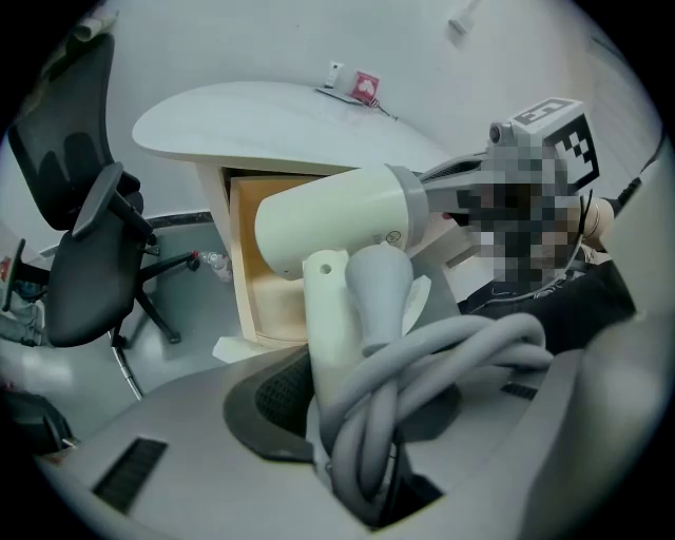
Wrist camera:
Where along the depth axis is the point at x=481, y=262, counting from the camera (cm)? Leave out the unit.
168.0
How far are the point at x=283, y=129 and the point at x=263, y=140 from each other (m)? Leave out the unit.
0.044
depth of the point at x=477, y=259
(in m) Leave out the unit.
1.673
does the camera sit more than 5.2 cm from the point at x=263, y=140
yes
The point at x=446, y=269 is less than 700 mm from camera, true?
no
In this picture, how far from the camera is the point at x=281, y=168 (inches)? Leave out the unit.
4.5
